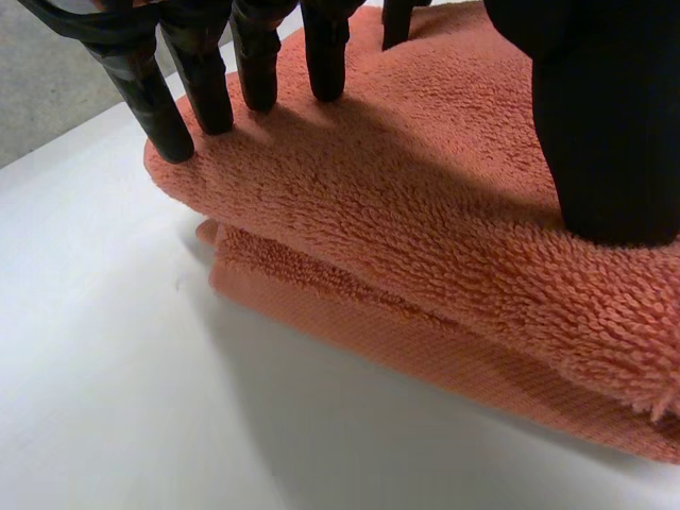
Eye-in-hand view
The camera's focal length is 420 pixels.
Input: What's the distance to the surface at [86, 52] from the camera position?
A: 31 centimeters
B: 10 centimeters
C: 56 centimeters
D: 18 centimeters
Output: C
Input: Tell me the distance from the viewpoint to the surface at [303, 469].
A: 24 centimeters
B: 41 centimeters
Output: A
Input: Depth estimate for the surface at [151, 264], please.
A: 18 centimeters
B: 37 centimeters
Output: B
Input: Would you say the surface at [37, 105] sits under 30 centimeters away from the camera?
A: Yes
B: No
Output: B
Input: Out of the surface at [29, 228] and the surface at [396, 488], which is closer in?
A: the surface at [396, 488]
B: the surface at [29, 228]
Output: A
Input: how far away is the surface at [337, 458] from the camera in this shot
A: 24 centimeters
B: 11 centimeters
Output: A
